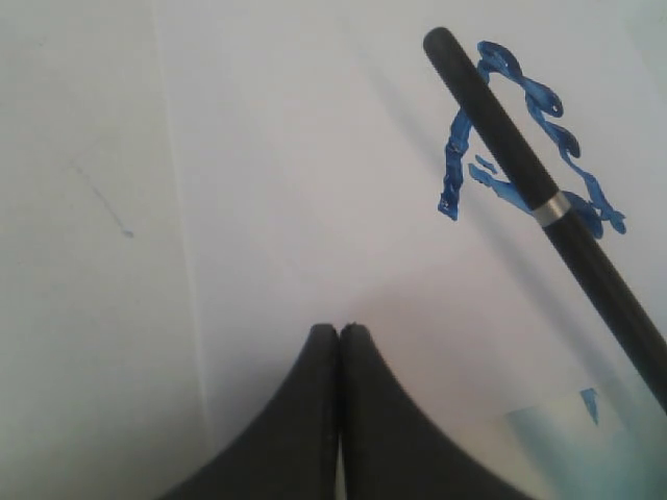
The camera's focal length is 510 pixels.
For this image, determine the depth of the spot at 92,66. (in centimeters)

approx. 13 centimeters

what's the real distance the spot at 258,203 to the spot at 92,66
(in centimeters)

approx. 6 centimeters

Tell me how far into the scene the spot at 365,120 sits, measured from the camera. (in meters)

approx. 0.17 meters

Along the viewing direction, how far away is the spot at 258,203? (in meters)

approx. 0.14 meters

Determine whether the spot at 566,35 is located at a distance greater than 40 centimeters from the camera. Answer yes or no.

no

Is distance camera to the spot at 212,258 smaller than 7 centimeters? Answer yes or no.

no

